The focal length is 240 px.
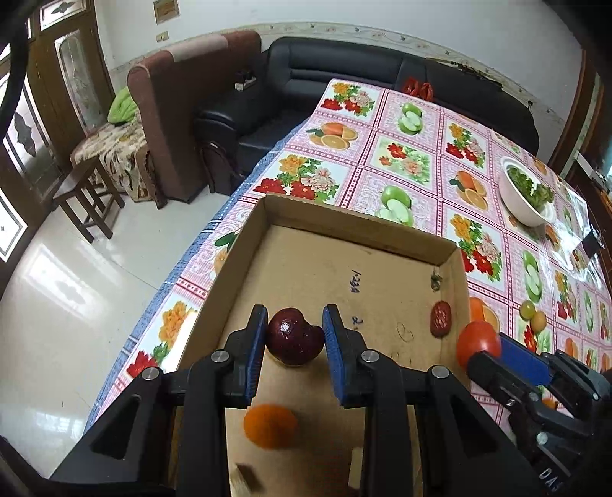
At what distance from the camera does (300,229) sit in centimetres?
24.0

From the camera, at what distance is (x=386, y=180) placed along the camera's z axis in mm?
292

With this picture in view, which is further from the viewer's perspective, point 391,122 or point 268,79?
point 268,79

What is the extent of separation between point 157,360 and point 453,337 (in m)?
0.26

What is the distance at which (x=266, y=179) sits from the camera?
29.0cm

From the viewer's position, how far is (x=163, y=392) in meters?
0.06

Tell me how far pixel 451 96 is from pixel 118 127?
248.7 centimetres

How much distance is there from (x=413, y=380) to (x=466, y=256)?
0.23 metres

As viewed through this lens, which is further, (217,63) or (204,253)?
(217,63)

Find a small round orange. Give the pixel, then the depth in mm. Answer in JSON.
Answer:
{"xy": [270, 426], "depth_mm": 115}

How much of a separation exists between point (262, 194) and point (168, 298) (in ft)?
0.52

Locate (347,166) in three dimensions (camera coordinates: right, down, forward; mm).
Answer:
(73, -116, 304)

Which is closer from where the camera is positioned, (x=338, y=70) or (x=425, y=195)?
(x=425, y=195)

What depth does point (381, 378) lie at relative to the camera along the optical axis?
0.07m

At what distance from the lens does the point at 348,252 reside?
225 millimetres

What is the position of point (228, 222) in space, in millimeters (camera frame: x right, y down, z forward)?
(-73, -31, 251)

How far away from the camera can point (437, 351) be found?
16.9cm

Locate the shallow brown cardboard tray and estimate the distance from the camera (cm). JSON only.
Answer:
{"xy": [344, 224], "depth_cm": 21.8}

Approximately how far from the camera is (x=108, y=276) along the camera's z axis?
1093mm
